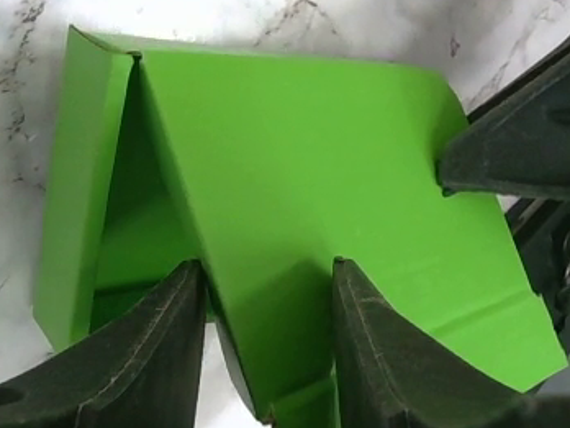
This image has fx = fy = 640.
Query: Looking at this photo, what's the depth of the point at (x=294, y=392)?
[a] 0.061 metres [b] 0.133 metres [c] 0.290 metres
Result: b
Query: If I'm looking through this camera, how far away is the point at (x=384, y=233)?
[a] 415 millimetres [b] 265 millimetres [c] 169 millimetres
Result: c
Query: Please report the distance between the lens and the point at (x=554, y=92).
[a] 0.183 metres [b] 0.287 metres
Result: a
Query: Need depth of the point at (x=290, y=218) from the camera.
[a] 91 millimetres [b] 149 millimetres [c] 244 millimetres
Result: b
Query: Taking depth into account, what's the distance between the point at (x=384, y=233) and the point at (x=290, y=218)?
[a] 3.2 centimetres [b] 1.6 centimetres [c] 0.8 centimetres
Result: a
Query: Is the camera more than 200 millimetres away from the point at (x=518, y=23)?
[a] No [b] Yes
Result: b
